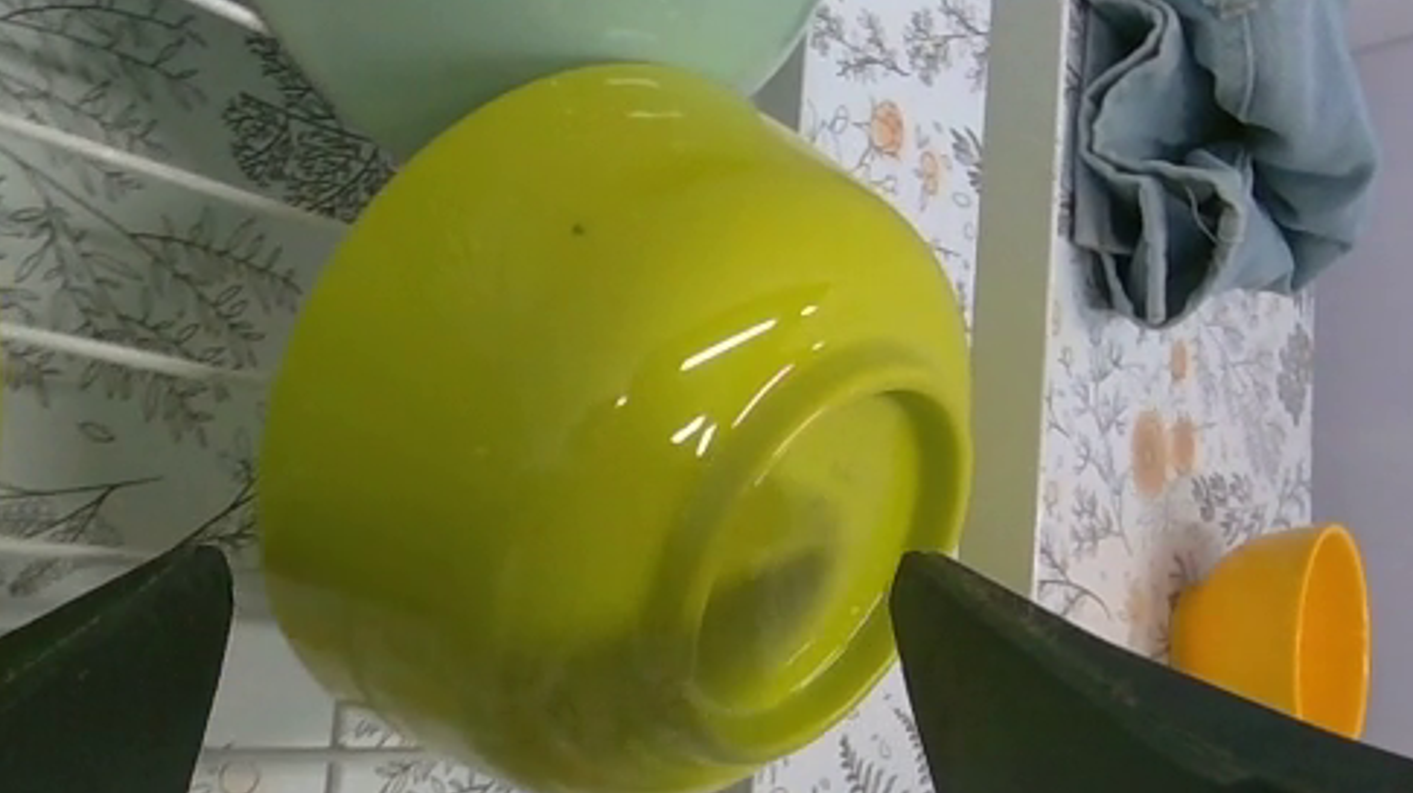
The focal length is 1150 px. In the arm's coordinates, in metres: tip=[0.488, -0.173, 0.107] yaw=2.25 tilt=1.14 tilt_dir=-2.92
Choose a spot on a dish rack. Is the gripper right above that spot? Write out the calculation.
Dish rack: at (50, 65)
Going straight down, the gripper lands at: (558, 577)
Offset right in the picture ≈ -0.039 m
Offset up in the picture ≈ 0.082 m
Picture right, in the arm's axes = (cos(yaw), sin(yaw)) = (cos(2.25), sin(2.25)) = (-0.628, 0.778)
Picture up, in the arm's axes = (-sin(yaw), cos(yaw)) = (-0.778, -0.628)
Move = offset right × picture right + offset up × picture up = -0.039 × (-0.628, 0.778) + 0.082 × (-0.778, -0.628) = (-0.039, -0.082) m
New position = tip + move = (0.488, -0.173) + (-0.039, -0.082) = (0.449, -0.255) m
Length of the move = √((-0.039)² + (-0.082)²) = 0.091 m
Lined up (within 0.02 m)? 0.091 ≥ 0.02, so no
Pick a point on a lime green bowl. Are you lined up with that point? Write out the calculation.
Lime green bowl: at (613, 444)
Going straight down, the gripper lands at: (558, 577)
Offset right in the picture ≈ -0.012 m, after correcting for the viewing angle (in raw pixels, the point is right of the landing spot)
Offset up in the picture ≈ 0.016 m
Picture right, in the arm's axes = (cos(yaw), sin(yaw)) = (cos(2.25), sin(2.25)) = (-0.628, 0.778)
Picture up, in the arm's axes = (-sin(yaw), cos(yaw)) = (-0.778, -0.628)
Move = offset right × picture right + offset up × picture up = -0.012 × (-0.628, 0.778) + 0.016 × (-0.778, -0.628) = (-0.005, -0.019) m
New position = tip + move = (0.488, -0.173) + (-0.005, -0.019) = (0.483, -0.192) m
Length of the move = √((-0.005)² + (-0.019)²) = 0.01965 m
Lined up (within 0.02 m)? 0.01965 < 0.02, so yes
